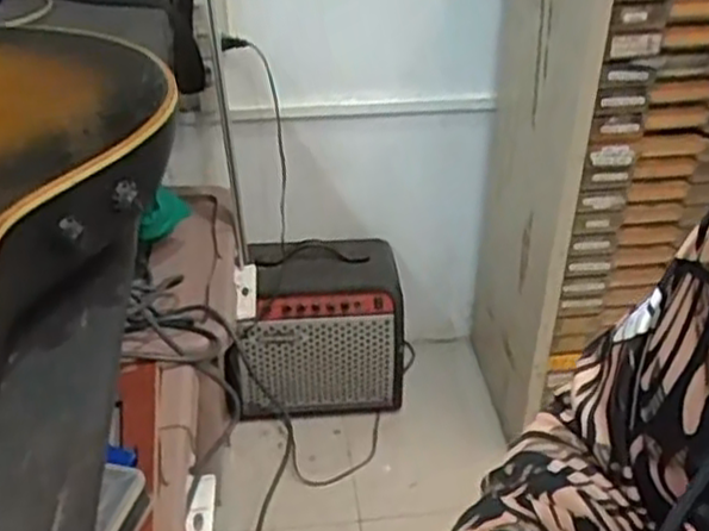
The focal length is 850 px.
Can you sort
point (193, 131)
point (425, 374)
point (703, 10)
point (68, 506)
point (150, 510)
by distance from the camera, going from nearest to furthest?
point (68, 506) → point (150, 510) → point (703, 10) → point (193, 131) → point (425, 374)

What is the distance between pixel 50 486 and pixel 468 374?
48.86 inches

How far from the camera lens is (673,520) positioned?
0.272m

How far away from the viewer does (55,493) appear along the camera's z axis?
45.0 cm

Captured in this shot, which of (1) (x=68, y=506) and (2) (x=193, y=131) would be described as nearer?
(1) (x=68, y=506)

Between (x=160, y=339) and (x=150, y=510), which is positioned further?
(x=160, y=339)

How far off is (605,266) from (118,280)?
832 mm

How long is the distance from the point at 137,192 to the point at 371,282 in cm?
96.6

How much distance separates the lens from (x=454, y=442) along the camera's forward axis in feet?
4.925

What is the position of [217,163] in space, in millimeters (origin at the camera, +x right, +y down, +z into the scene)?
(-230, -171, 1426)

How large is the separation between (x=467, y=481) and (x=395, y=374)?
0.736ft

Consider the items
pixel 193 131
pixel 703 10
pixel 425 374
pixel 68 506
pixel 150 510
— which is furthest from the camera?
pixel 425 374

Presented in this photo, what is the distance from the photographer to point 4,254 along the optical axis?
1.581 ft

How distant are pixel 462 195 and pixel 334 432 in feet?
1.637

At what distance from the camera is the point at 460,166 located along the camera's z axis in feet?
5.104

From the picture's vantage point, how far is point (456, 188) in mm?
1585

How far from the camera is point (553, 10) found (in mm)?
1117

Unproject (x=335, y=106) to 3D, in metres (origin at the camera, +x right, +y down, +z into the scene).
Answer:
(-0.031, -0.259, 1.383)

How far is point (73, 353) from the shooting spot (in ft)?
1.800

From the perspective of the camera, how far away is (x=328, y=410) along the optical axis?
1.531m

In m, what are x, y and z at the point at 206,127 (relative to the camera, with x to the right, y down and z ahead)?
(-0.238, -0.221, 1.369)

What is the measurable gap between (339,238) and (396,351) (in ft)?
0.748

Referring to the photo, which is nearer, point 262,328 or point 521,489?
point 521,489
